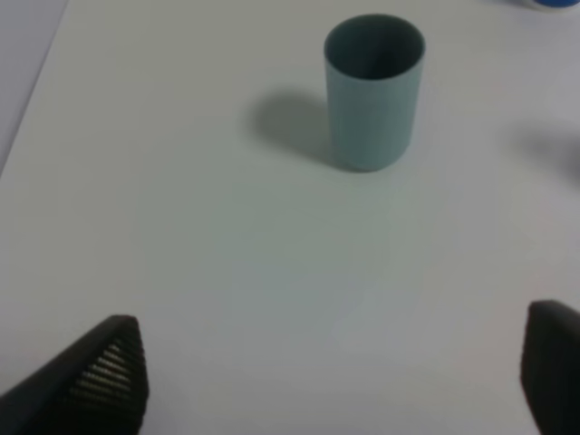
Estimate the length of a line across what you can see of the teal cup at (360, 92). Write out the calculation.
True size ≈ 6.5 cm
Endpoints: (327, 92), (417, 92)
Size in the image = 417 - 327 = 90 px
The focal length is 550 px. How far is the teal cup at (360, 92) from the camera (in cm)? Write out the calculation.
Depth = focal length · true size / size in the image = 550 · 6.5 / 90 = 39.7 cm
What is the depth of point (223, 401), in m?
0.347
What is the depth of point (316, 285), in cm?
39.6
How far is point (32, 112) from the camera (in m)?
0.543
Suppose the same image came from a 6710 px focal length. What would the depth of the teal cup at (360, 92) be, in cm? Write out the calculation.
Depth = focal length · true size / size in the image = 6710 · 6.5 / 90 = 484.6 cm
